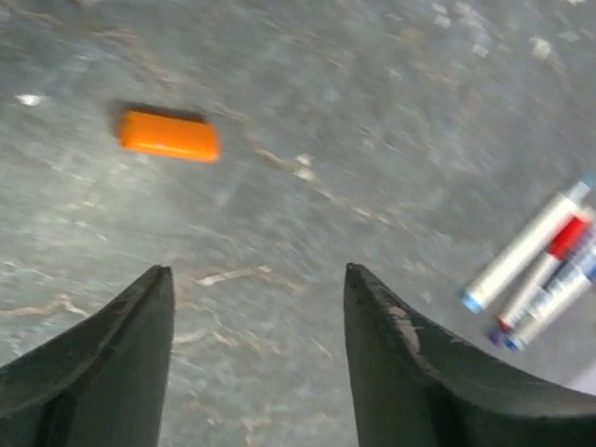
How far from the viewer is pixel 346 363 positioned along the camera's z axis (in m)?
0.356

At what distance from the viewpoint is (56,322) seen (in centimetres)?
20.8

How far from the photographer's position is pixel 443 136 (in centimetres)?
26.7

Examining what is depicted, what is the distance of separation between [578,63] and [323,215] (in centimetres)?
15.3

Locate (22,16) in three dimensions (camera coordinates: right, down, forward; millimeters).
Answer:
(-70, -52, 139)

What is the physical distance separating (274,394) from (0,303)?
0.587ft

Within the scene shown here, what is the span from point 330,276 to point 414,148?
0.074 metres

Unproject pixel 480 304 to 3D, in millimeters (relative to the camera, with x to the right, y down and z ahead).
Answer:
(118, 53, 383)

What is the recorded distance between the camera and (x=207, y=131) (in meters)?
0.188

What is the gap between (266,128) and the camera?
206mm

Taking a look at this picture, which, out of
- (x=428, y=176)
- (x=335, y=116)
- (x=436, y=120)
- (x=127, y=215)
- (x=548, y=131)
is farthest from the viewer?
(x=548, y=131)

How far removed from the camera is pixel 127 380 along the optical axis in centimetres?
9.5

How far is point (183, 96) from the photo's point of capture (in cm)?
17.9

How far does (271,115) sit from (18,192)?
88 mm

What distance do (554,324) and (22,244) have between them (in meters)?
0.484

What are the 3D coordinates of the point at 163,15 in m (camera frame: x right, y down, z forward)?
(-0.038, -0.059, 0.159)

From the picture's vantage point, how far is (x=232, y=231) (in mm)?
229

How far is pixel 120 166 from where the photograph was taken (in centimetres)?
18.2

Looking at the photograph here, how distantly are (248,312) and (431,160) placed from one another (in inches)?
4.37

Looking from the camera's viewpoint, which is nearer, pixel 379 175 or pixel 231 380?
pixel 379 175

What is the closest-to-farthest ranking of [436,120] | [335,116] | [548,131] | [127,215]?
[127,215], [335,116], [436,120], [548,131]

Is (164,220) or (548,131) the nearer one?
(164,220)

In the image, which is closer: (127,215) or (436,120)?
(127,215)
